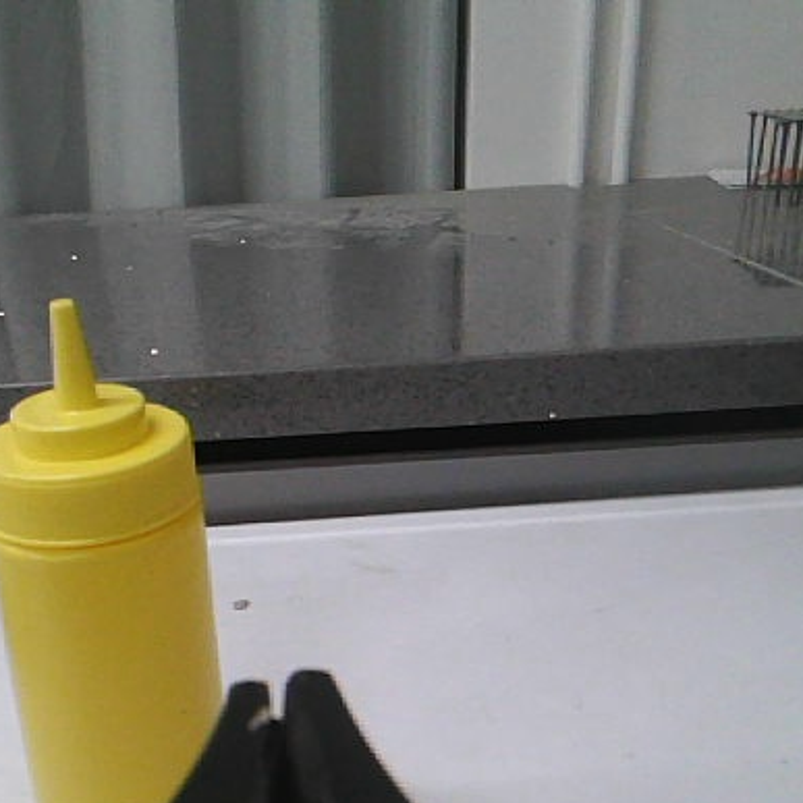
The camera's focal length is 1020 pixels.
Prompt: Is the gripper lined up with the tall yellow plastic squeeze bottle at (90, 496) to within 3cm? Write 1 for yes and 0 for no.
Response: 0

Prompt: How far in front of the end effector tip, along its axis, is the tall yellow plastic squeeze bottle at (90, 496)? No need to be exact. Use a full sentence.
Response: Along where the gripper points, the separation between its tips and the tall yellow plastic squeeze bottle at (90, 496) is 0.15m.

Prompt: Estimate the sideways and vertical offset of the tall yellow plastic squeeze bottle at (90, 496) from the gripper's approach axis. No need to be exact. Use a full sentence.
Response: The alignment correction needed for the tall yellow plastic squeeze bottle at (90, 496) in gripper coordinates is 0.05m left and 0.03m down.

